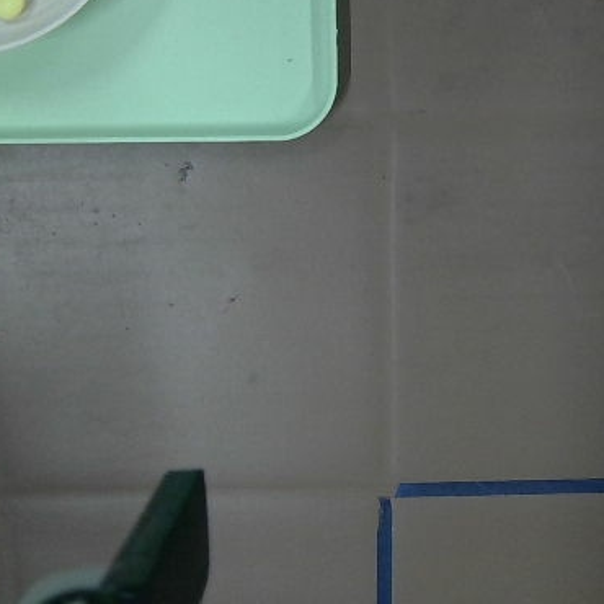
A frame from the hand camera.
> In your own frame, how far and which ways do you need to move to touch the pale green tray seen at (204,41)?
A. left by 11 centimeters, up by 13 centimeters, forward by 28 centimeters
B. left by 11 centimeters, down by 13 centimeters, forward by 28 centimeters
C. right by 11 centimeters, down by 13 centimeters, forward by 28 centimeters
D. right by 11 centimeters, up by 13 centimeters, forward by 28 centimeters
A. left by 11 centimeters, up by 13 centimeters, forward by 28 centimeters
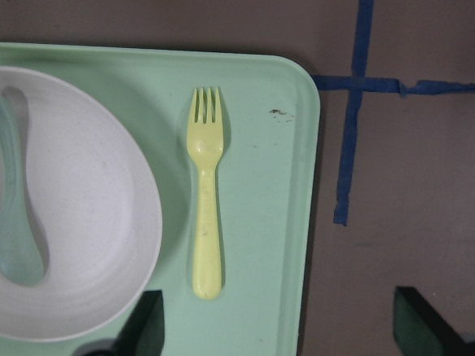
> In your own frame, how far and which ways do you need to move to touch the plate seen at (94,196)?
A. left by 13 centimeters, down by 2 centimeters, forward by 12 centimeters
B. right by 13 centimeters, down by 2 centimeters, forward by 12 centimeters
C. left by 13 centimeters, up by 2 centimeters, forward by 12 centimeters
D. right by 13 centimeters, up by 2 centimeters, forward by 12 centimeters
C. left by 13 centimeters, up by 2 centimeters, forward by 12 centimeters
